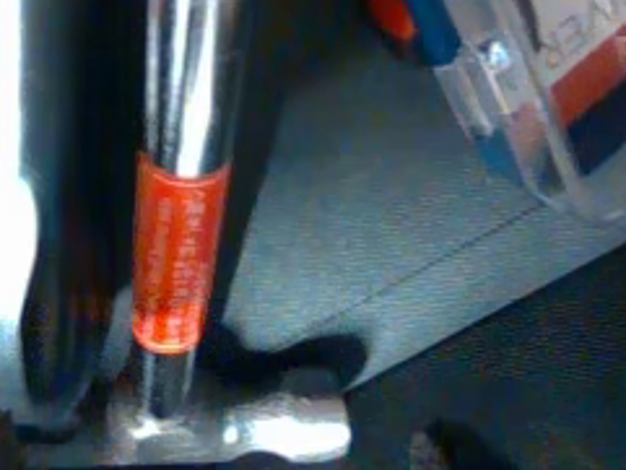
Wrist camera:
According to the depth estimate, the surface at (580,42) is 11cm from the camera.
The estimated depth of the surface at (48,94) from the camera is 8cm.
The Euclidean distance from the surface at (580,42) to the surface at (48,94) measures 7cm.
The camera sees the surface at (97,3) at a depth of 8cm.
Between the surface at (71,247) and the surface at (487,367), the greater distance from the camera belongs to the surface at (487,367).
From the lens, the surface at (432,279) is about 15cm away.
